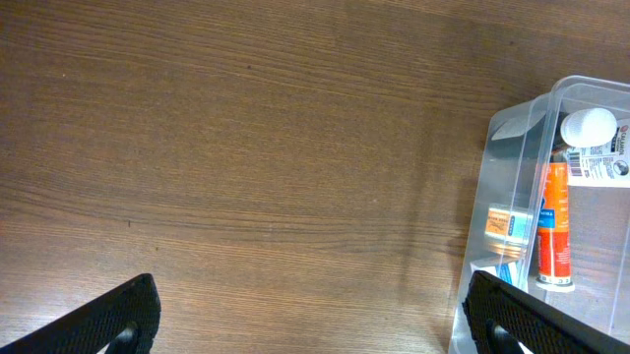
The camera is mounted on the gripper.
left or right for the white cap
1. left 2. right
2
How far must you still advance to be level with the white cap?
1. 26.0 centimeters 2. 11.3 centimeters 3. 39.5 centimeters 4. 17.1 centimeters
4
Is the gripper going to be short of the box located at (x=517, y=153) even after moving 13 centimeters in the direction it points?
1. Yes 2. No
1
Is the target, the box, left or right of where the fingers are?
1. left 2. right
2
